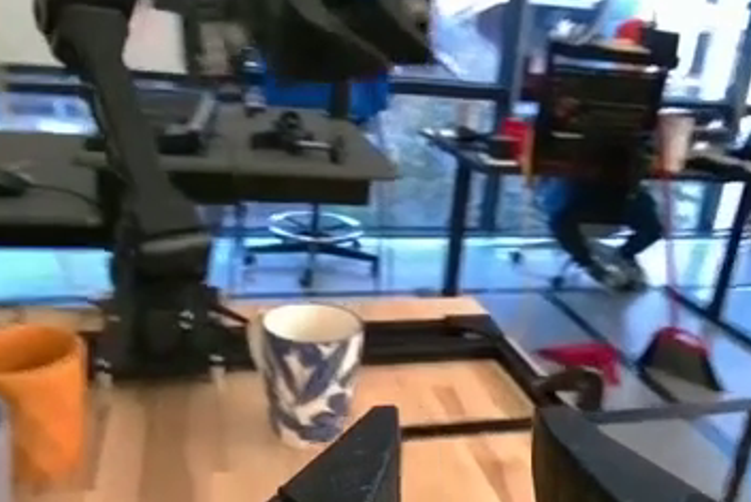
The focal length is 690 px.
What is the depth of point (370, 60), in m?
0.39
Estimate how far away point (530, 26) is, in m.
3.48
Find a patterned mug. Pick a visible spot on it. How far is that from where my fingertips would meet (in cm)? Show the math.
Where the fingertips would meet: pixel (475, 432), depth: about 10.9 cm
Patterned mug: pixel (310, 366), depth: about 56.0 cm
Ahead = object depth - fingertip depth = 56.0 - 10.9 = 45.1 cm
Right of the fingertips: about -9.0 cm
Down from the fingertips: about 2.3 cm
Straight-line distance = sqrt(ahead^2 + right^2 + down^2) = sqrt(45.1^2 + (-9.0)^2 + 2.3^2) = 46.0 cm
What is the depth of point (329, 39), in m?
0.39
